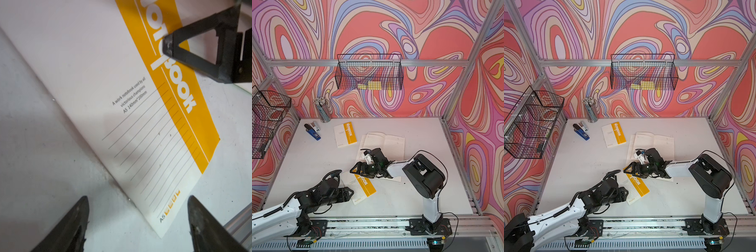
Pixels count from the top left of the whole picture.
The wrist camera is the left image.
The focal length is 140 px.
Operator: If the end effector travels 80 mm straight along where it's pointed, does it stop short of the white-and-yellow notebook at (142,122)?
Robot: No.
